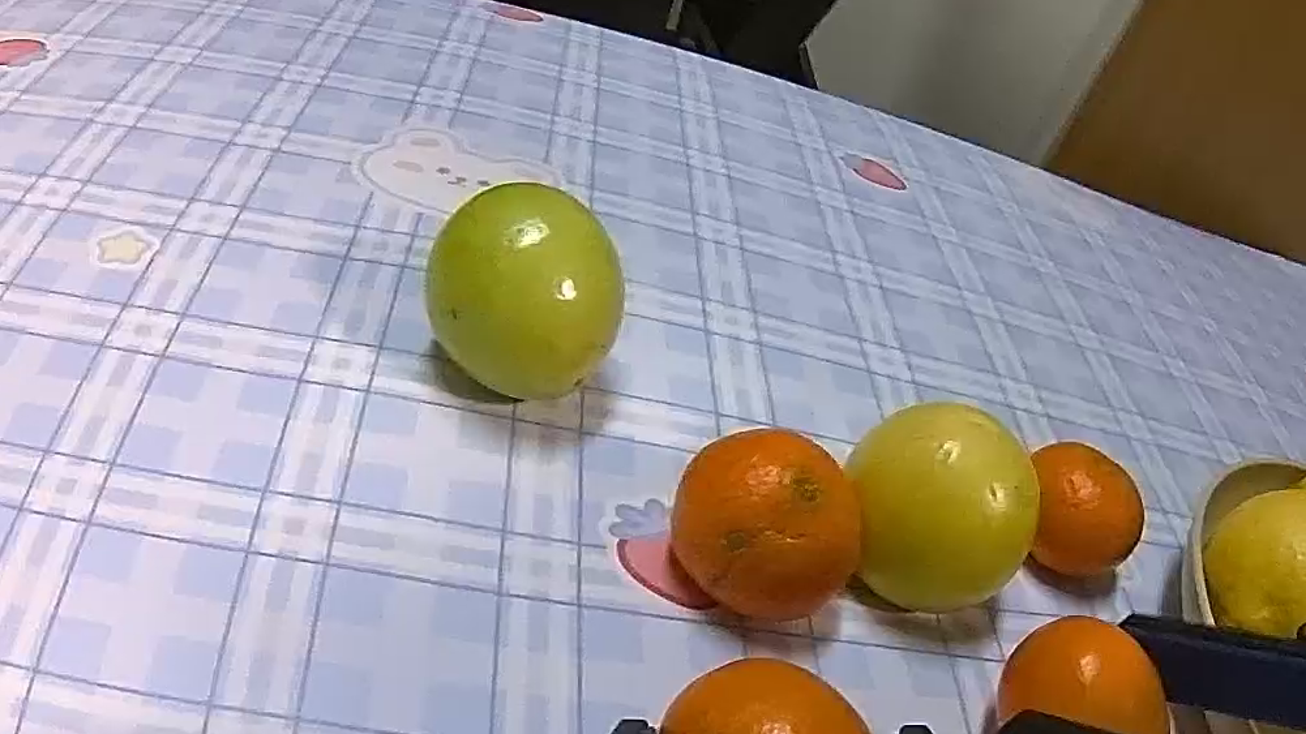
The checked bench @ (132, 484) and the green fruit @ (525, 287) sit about 9.1 centimeters from each other.
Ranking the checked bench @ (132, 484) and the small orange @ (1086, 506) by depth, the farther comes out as the small orange.
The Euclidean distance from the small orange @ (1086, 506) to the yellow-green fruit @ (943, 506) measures 5.7 centimeters.
